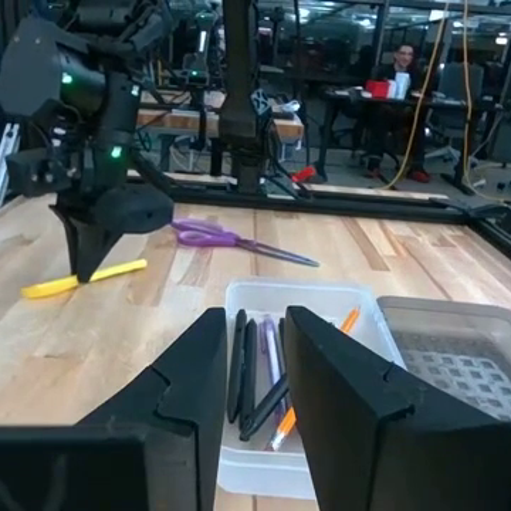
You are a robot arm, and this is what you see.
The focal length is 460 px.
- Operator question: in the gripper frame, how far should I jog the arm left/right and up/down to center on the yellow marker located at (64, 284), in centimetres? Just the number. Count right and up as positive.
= (-17.7, -13.8)
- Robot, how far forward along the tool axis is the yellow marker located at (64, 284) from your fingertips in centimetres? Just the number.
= 33.9
